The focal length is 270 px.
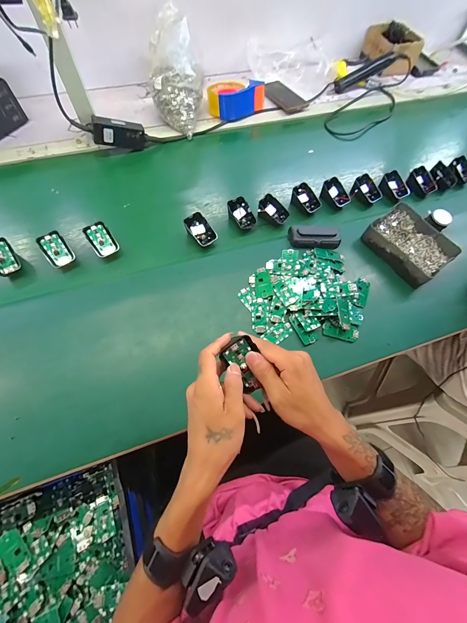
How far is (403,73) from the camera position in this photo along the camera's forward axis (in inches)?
35.55

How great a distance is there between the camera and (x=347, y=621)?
0.651 ft

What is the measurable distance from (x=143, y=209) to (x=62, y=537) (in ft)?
2.427

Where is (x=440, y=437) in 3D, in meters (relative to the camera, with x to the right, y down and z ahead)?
(0.835, 0.508, 1.085)

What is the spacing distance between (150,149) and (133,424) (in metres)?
0.692

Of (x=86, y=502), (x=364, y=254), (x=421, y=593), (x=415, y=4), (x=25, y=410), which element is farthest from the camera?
(x=415, y=4)

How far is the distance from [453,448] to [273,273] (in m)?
1.136

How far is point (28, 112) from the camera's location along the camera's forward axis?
0.719 m

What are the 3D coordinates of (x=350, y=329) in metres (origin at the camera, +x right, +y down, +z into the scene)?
(0.215, 0.034, 0.495)

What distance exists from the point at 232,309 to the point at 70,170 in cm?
60.3

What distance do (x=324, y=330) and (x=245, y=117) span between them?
676mm

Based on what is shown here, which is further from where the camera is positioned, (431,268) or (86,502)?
(431,268)

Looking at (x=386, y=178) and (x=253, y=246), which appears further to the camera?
(x=386, y=178)

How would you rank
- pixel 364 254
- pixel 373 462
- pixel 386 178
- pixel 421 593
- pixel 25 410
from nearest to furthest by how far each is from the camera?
pixel 421 593 < pixel 373 462 < pixel 25 410 < pixel 364 254 < pixel 386 178

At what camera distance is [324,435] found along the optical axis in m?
0.298

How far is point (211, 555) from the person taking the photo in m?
0.263

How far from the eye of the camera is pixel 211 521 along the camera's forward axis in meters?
0.488

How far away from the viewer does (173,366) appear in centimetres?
46.2

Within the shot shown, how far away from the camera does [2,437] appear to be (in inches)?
15.55

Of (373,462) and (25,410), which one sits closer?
(373,462)

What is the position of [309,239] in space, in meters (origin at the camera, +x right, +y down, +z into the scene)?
(0.158, -0.150, 0.561)

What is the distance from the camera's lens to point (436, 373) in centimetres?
72.2

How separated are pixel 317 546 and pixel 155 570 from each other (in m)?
0.173
